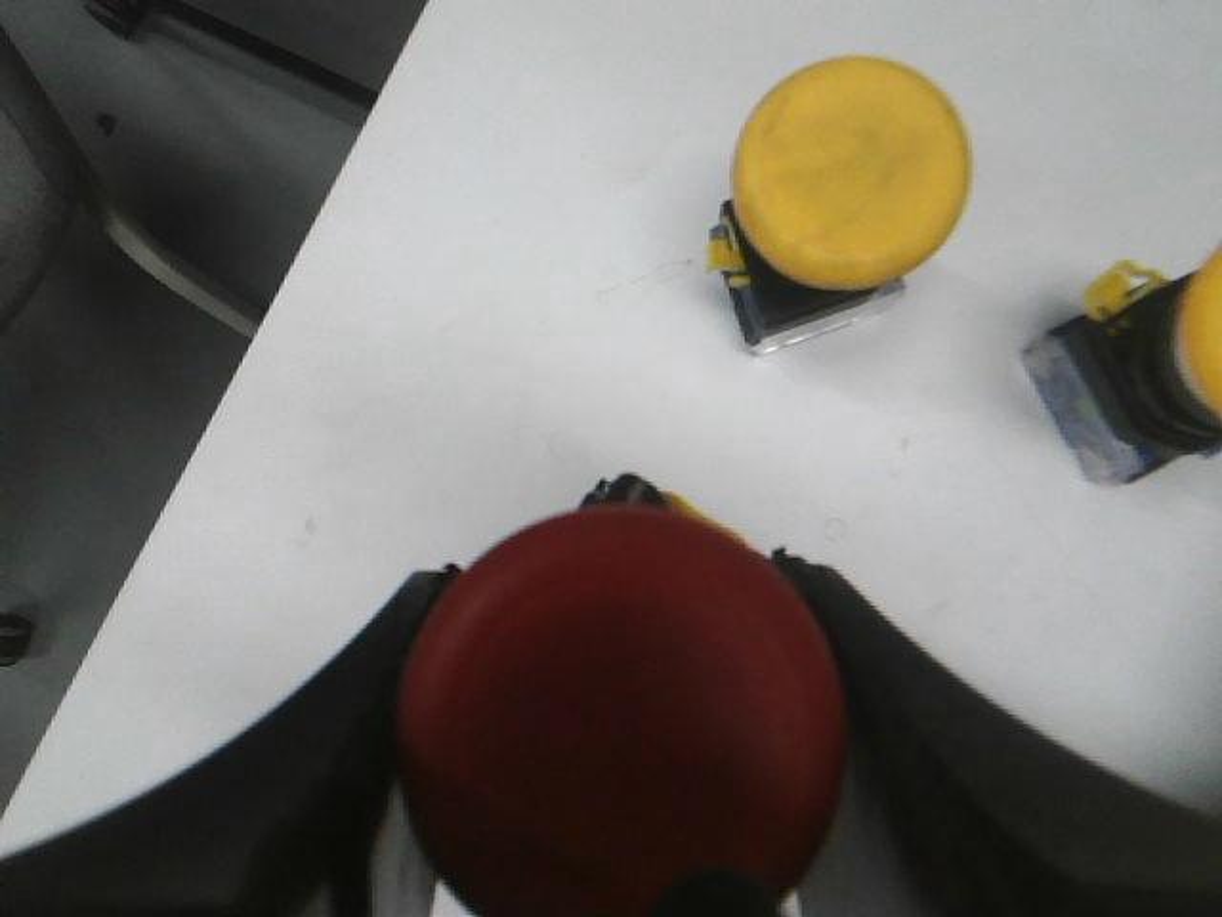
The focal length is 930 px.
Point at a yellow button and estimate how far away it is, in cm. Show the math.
Location: (854, 153)
Edge pixels: (734, 172), (969, 172)
Apparent size = 969 - 734 = 235 px
Real size: about 3.7 cm
Depth = focal length * real size / apparent size = 930 * 3.7 / 235 = 14.6 cm
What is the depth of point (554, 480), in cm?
22.0
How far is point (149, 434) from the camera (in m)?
1.11
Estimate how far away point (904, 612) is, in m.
0.21
